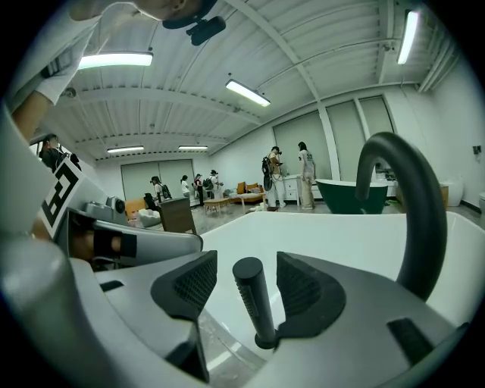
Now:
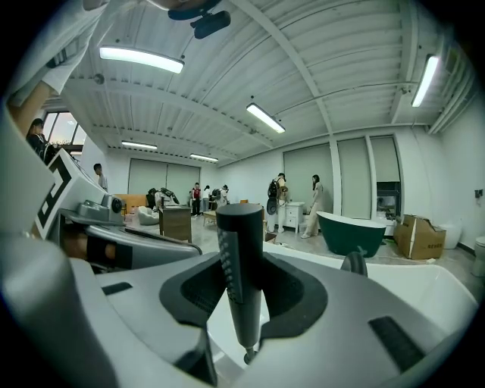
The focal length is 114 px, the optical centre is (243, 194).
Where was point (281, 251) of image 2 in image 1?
[284, 217]
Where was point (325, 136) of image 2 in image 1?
[313, 104]
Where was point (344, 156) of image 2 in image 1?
[335, 122]
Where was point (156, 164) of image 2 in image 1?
[147, 165]
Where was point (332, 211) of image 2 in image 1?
[331, 178]
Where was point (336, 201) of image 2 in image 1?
[334, 167]
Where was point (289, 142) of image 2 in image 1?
[277, 115]
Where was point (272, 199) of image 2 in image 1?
[267, 175]
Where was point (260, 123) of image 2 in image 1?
[243, 100]
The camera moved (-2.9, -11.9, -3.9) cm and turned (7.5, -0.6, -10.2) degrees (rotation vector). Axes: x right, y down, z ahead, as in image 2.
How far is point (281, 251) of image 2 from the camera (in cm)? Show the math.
Same point in image 1: (284, 217)
Lens distortion: too large to triangulate
Depth by eye ≈ 78.7 cm
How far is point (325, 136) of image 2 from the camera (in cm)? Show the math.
Same point in image 1: (313, 104)
Lens distortion: too large to triangulate
Depth by eye ≈ 280.4 cm
